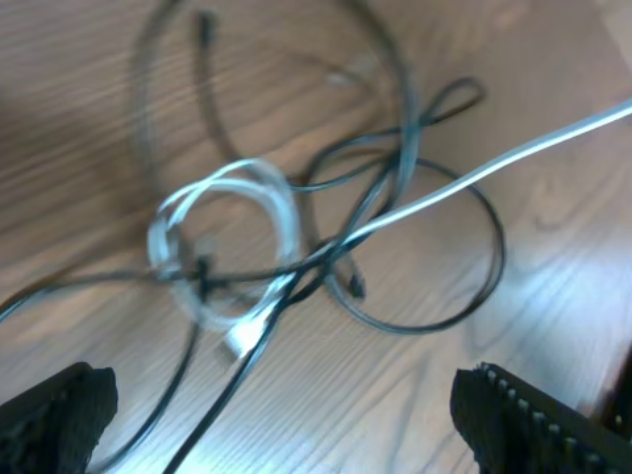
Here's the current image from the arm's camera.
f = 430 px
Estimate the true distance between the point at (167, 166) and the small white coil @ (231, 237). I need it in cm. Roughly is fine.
6

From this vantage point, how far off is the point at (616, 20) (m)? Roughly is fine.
0.67

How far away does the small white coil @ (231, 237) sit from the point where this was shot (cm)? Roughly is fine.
28

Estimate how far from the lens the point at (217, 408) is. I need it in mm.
255

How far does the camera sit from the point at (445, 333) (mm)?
367

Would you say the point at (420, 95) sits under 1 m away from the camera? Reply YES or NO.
YES.

